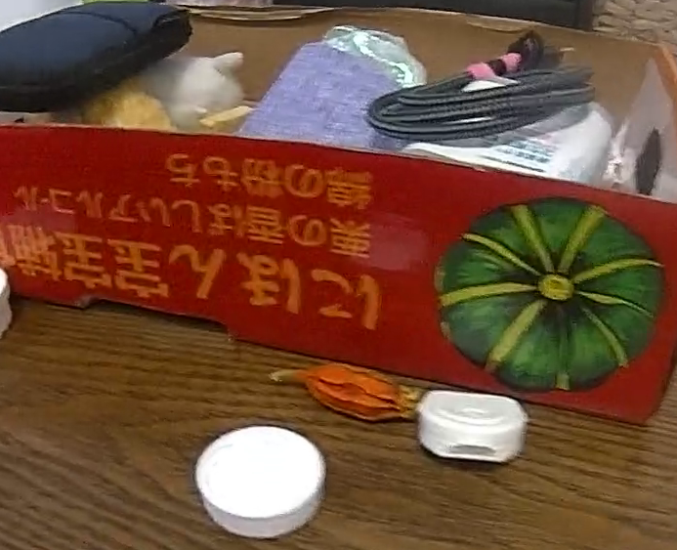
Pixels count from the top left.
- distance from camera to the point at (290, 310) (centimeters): 22.1
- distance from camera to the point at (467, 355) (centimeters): 20.7
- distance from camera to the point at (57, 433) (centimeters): 20.0
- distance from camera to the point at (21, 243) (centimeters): 24.5
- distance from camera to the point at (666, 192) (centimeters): 22.1
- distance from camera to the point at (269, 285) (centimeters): 21.8
